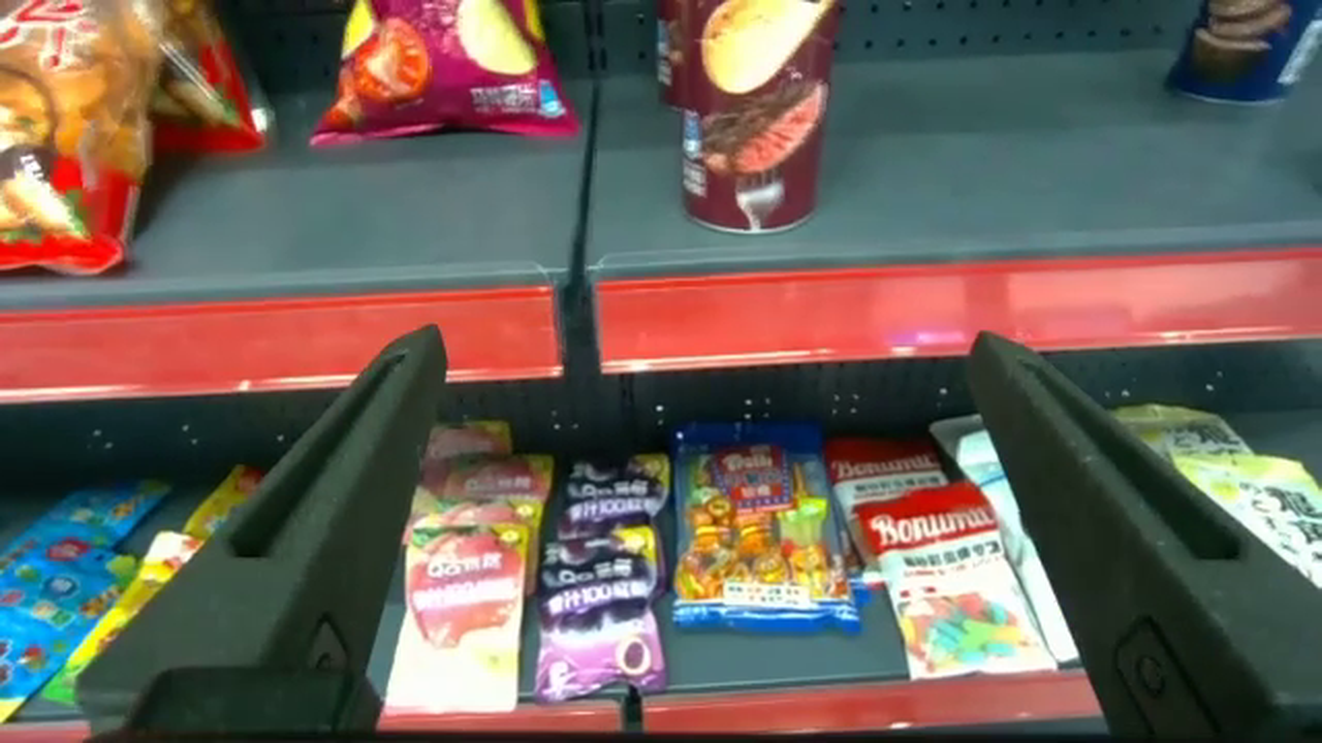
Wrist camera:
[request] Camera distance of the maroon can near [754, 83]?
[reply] 10.7 inches.
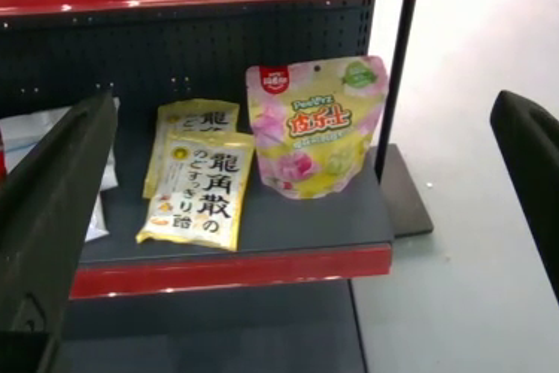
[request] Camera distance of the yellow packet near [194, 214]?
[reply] 25.5 inches.
